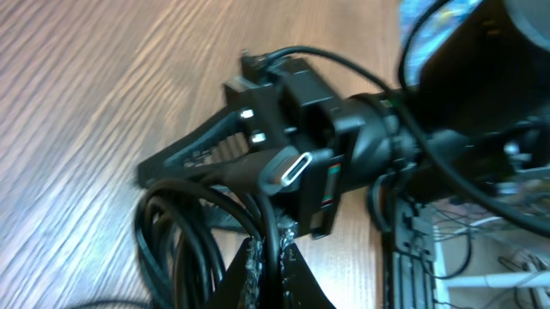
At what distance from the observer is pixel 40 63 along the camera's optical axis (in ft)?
0.889

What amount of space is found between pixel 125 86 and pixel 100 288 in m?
0.199

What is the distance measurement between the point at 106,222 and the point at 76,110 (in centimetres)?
11.5

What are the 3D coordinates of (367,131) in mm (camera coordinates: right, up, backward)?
(50, 13, -153)

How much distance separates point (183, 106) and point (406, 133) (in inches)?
9.67

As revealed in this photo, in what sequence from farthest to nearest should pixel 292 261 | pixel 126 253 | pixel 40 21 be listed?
pixel 40 21, pixel 126 253, pixel 292 261

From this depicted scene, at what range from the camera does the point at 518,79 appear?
4.48 inches

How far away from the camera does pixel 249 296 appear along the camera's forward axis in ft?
0.213

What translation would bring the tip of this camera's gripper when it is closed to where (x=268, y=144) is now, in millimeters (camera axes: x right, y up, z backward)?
(-2, 39, -39)

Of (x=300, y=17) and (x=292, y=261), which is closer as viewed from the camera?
(x=292, y=261)

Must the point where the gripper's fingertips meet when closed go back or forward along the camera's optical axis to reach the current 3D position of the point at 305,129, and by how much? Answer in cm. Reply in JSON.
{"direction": "forward", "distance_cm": 3.9}

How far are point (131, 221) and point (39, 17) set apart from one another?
9.36 inches

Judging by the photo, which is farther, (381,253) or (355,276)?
(381,253)

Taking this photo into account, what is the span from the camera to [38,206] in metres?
0.226

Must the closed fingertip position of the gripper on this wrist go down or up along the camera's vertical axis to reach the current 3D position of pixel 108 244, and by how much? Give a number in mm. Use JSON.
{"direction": "down", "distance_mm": 43}

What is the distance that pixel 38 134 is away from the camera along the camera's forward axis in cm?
24.6

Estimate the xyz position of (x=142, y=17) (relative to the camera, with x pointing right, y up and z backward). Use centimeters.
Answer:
(-16.6, 17.1, -34.4)

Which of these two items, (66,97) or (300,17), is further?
(300,17)

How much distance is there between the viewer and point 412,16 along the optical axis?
703 millimetres

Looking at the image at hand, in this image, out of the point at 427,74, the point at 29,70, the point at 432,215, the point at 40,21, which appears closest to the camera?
the point at 427,74

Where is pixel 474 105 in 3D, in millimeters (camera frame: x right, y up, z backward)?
(96, 24, -133)

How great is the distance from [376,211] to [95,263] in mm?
314

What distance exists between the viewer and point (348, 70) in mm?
487

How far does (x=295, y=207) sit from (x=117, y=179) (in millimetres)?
192

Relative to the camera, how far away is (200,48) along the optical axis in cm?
36.5

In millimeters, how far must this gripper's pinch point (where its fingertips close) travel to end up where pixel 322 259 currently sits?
246

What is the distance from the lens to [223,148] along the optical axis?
6.26 inches
